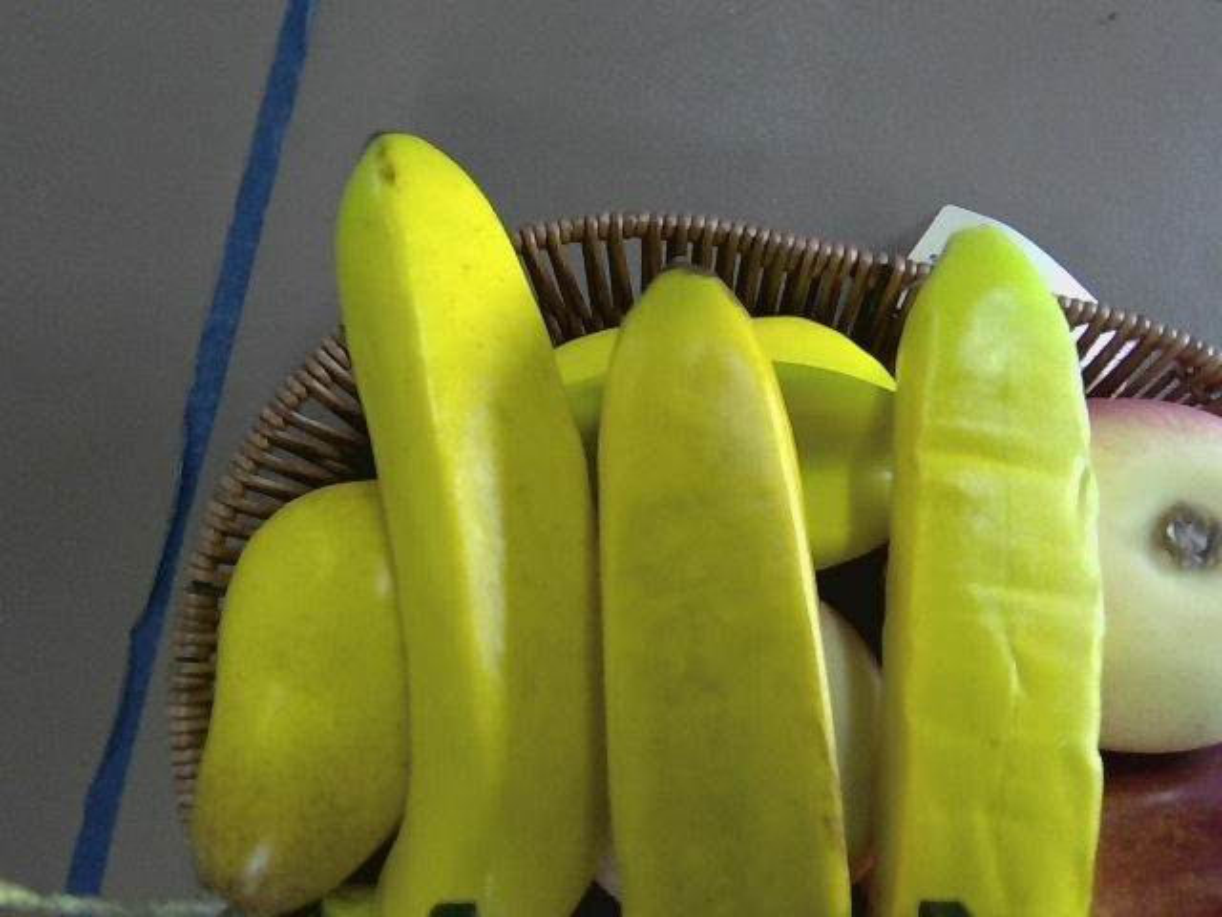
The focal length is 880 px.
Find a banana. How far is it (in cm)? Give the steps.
Position in the image: (728, 816)
Edge pixels: (604, 606), (814, 587)
Span in the image = √((814 - 604)² + (606 - 587)²) = 211 px
Physical span ≈ 3.6 cm
Distance = focal length · physical span / span in the image = 880 · 3.6 / 211 = 15.0 cm
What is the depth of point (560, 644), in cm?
16.0
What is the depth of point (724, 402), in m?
0.15
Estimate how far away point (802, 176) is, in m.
0.27
